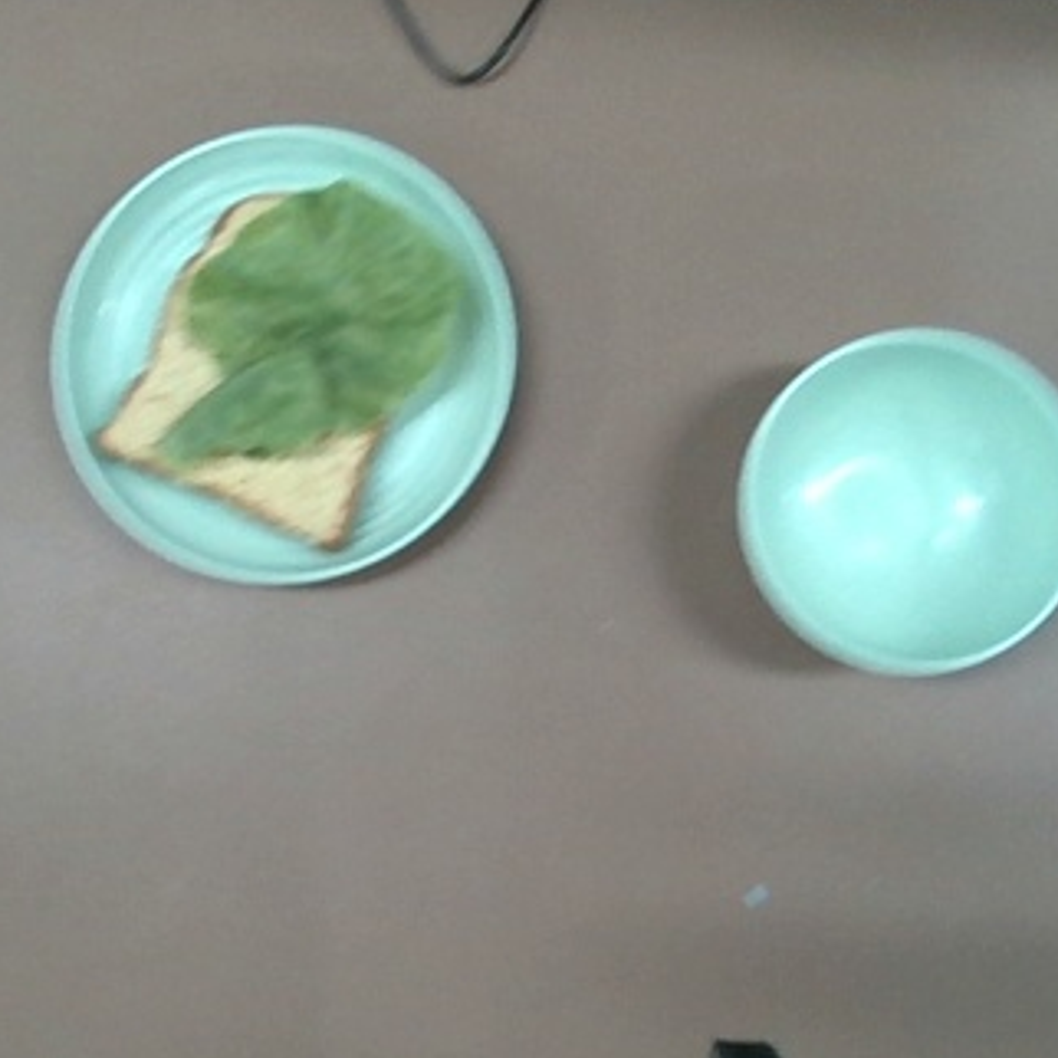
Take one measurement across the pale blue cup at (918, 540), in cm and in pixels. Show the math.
True size: about 13.9 cm
Edges: (918, 330), (918, 675)
Apparent size = 675 - 330 = 345 px
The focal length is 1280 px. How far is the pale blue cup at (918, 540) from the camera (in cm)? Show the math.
Depth = focal length * true size / apparent size = 1280 * 13.9 / 345 = 51.6 cm
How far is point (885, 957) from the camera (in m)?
0.55
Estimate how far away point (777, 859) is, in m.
0.55
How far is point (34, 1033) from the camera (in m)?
0.57
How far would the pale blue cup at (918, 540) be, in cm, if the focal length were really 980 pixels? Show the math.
Depth = focal length * true size / apparent size = 980 * 13.9 / 345 = 39.5 cm
